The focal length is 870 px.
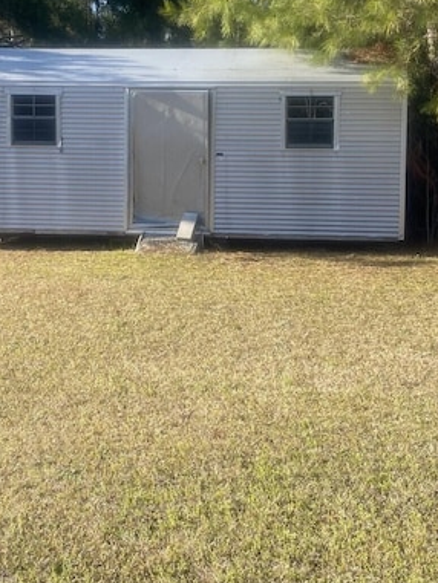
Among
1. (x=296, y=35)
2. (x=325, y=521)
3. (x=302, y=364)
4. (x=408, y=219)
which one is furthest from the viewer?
(x=408, y=219)

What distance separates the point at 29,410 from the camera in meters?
4.82

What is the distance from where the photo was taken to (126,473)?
4.03m

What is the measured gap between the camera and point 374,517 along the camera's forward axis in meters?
3.65

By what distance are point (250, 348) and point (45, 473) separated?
2.48 m

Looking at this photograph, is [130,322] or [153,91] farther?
[153,91]

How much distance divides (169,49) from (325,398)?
853 centimetres

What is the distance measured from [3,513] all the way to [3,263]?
668cm

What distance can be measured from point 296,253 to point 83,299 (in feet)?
12.7

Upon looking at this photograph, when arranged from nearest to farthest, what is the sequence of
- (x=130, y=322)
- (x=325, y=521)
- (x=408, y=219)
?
(x=325, y=521) < (x=130, y=322) < (x=408, y=219)

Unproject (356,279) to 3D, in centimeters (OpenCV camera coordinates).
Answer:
(142, -14, 916)

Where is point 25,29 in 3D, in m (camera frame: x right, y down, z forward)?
(-3.52, -4.76, 15.39)

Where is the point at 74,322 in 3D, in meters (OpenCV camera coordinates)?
(-1.15, 0.23, 6.93)

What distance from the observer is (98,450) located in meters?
4.28

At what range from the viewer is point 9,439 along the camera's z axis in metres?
4.40

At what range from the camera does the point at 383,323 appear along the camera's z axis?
7069 millimetres

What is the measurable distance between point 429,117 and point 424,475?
8.35 metres

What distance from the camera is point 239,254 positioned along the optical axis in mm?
10725

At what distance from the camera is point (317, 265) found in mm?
10074

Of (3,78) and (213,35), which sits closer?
(3,78)

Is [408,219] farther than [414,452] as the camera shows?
Yes

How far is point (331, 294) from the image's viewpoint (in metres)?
8.28

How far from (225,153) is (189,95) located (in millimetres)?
880
